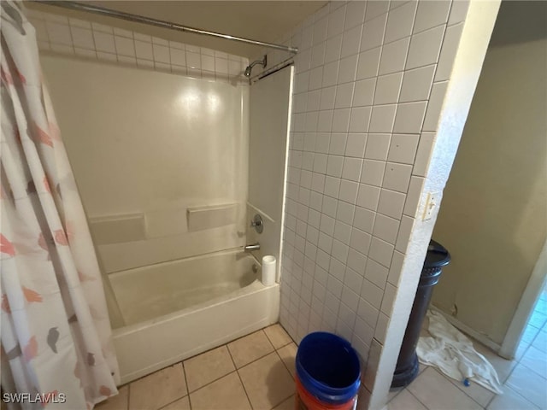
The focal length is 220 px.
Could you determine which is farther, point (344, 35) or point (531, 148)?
point (531, 148)

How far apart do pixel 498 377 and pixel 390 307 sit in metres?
1.11

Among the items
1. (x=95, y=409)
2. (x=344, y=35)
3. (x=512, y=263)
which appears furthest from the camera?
(x=512, y=263)

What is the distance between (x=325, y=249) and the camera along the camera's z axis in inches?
43.3

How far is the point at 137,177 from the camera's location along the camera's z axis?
1.56 meters

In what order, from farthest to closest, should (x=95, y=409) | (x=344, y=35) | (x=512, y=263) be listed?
(x=512, y=263)
(x=95, y=409)
(x=344, y=35)

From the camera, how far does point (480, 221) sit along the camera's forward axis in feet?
4.74

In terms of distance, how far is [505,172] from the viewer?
1.33 meters

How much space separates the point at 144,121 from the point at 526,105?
2.29m

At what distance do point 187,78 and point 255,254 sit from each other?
1404mm

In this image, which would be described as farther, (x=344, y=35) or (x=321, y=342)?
(x=321, y=342)

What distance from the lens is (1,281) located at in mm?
671

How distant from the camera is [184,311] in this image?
1.25 metres

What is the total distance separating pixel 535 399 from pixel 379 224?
1.40 m

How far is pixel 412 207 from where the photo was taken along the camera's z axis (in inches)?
28.4

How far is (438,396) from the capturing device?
1.16m

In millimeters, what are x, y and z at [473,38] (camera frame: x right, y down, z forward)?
(543, -453, 595)

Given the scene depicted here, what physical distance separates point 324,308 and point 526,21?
74.4 inches

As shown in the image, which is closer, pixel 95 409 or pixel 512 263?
pixel 95 409

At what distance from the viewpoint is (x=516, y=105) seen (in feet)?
4.12

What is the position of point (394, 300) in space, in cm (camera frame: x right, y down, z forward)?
(45, 35, 81)

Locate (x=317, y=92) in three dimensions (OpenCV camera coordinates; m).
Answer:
(0.21, -0.54, 1.06)

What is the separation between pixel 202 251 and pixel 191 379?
91 cm
